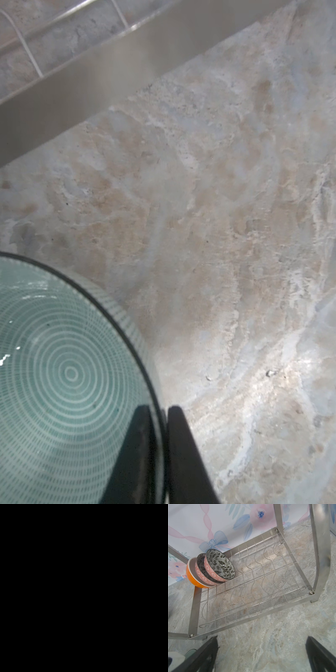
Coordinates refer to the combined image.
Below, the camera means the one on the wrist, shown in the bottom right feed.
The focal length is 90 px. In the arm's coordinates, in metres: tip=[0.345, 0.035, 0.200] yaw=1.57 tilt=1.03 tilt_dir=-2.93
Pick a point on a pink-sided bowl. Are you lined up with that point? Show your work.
Pink-sided bowl: pixel (199, 572)
Going straight down, the gripper lands at: (283, 644)
Error right in the picture ≈ -0.221 m
Error up in the picture ≈ 0.184 m
Picture right, in the arm's axes = (cos(yaw), sin(yaw)) = (cos(1.57), sin(1.57)) = (0.001, 1.000)
Picture up, in the arm's axes = (-sin(yaw), cos(yaw)) = (-1.000, 0.001)
Move = error right × picture right + error up × picture up = -0.221 × (0.001, 1.000) + 0.184 × (-1.000, 0.001) = (-0.184, -0.221) m
Target = tip + move = (0.345, 0.035) + (-0.184, -0.221) = (0.161, -0.186) m
Length of the move = √((-0.184)² + (-0.221)²) = 0.288 m
Lined up (within 0.02 m)? 0.288 ≥ 0.02, so no
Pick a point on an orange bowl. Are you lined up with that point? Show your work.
Orange bowl: pixel (191, 577)
Going straight down, the gripper lands at: (283, 644)
Error right in the picture ≈ -0.254 m
Error up in the picture ≈ 0.176 m
Picture right, in the arm's axes = (cos(yaw), sin(yaw)) = (cos(1.57), sin(1.57)) = (0.001, 1.000)
Picture up, in the arm's axes = (-sin(yaw), cos(yaw)) = (-1.000, 0.001)
Move = error right × picture right + error up × picture up = -0.254 × (0.001, 1.000) + 0.176 × (-1.000, 0.001) = (-0.176, -0.254) m
Target = tip + move = (0.345, 0.035) + (-0.176, -0.254) = (0.169, -0.219) m
Length of the move = √((-0.176)² + (-0.254)²) = 0.309 m
Lined up (within 0.02 m)? 0.309 ≥ 0.02, so no
